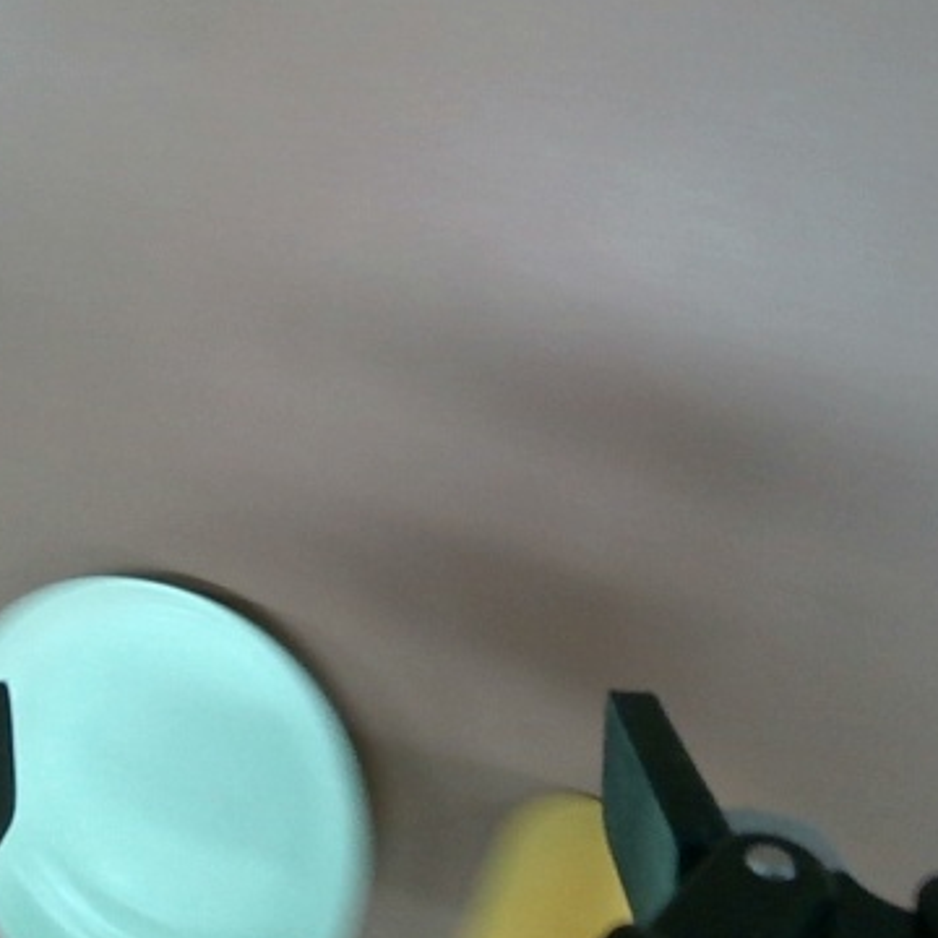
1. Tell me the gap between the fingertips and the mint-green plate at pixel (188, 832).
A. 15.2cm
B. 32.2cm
B
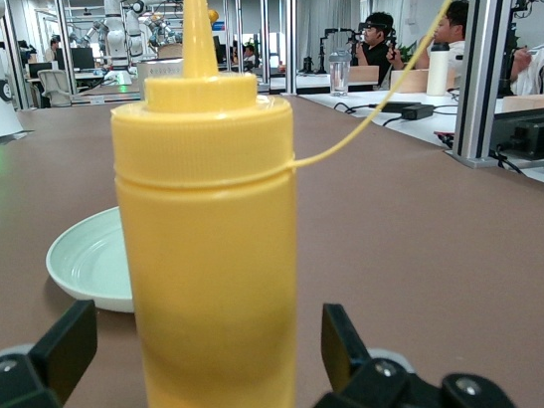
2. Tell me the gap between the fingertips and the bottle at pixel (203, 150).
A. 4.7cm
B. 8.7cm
B
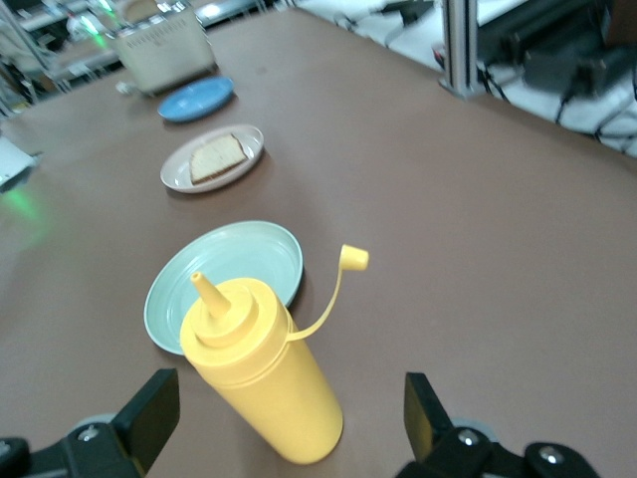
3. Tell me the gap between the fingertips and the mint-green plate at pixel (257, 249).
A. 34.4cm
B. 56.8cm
A
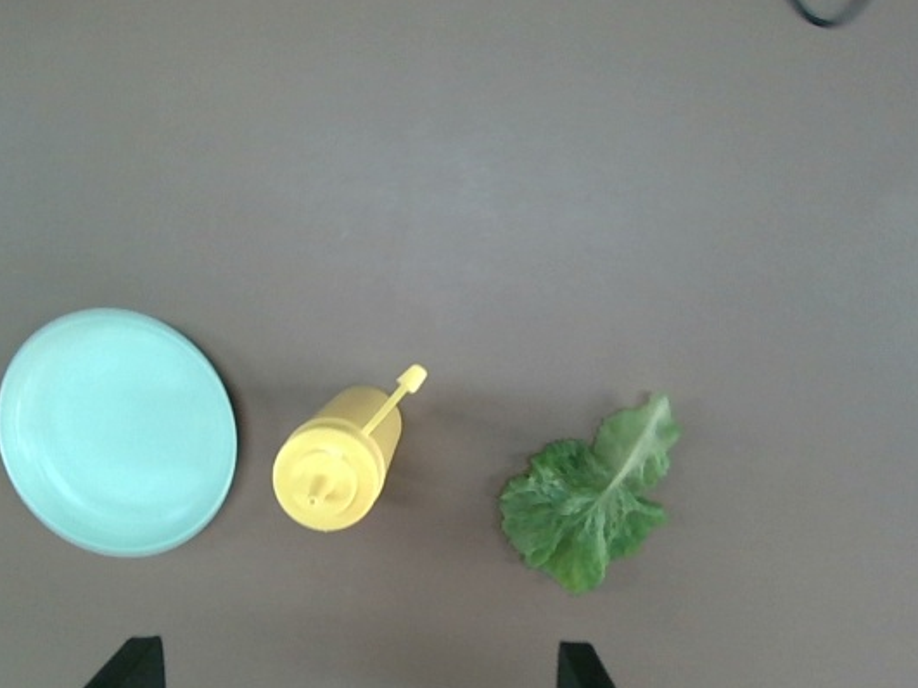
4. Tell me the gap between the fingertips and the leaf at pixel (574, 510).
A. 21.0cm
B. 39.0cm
B
